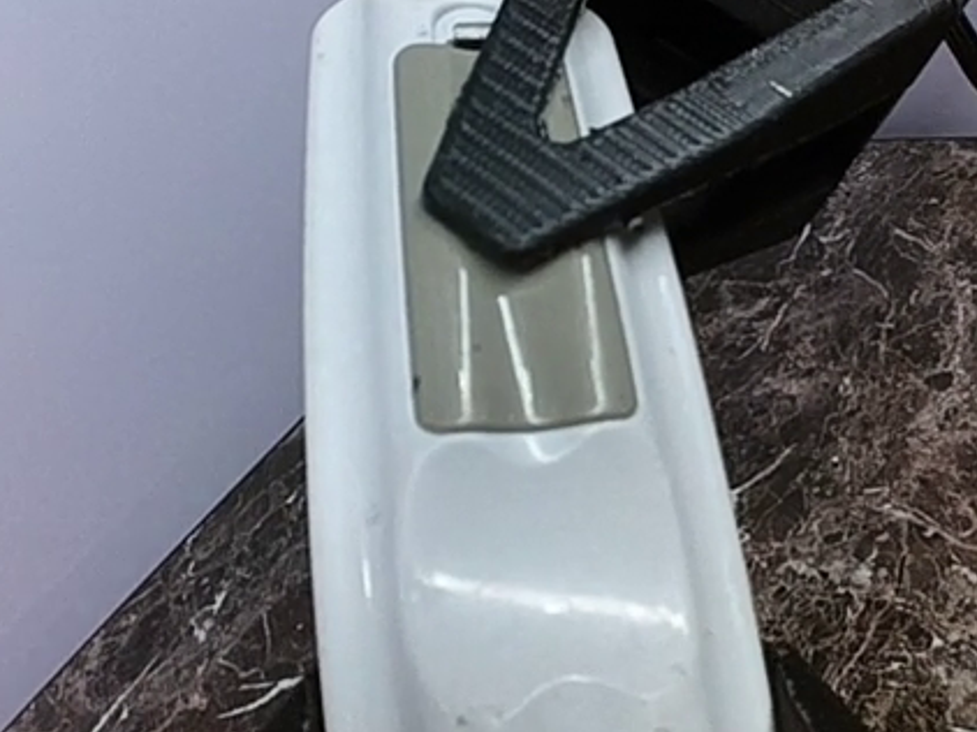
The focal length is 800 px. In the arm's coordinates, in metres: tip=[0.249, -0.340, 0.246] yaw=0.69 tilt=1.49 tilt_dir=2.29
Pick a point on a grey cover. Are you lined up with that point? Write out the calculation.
Grey cover: pixel (515, 316)
Spot straight below the gripper: (560, 688)
Gap right in the image ≈ 0.012 m (measured parallel to the ground, though from here the point appears left of the landing spot)
Gap up in the image ≈ 0.020 m
Image right, in the arm's axes = (cos(yaw), sin(yaw)) = (cos(0.69), sin(0.69)) = (0.771, 0.637)
Image up, in the arm's axes = (-sin(yaw), cos(yaw)) = (-0.637, 0.771)
Move = gap right × image right + gap up × image up = 0.012 × (0.771, 0.637) + 0.020 × (-0.637, 0.771) = (-0.003, 0.023) m
Goal = tip + move = (0.249, -0.340) + (-0.003, 0.023) = (0.246, -0.317) m
Length of the move = √((-0.003)² + 0.023²) = 0.023 m
Lined up (within 0.02 m)? 0.023 ≥ 0.02, so no
